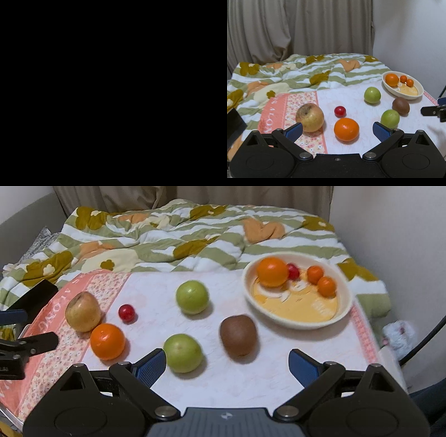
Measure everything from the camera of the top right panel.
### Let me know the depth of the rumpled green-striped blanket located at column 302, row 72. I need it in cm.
98.0cm

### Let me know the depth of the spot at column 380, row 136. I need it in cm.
11.1cm

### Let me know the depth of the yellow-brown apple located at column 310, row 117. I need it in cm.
23.7cm

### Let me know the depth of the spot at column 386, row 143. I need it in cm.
7.0cm

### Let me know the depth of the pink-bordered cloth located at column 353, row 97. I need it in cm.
38.3cm

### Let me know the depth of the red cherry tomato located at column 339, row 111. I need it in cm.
30.0cm

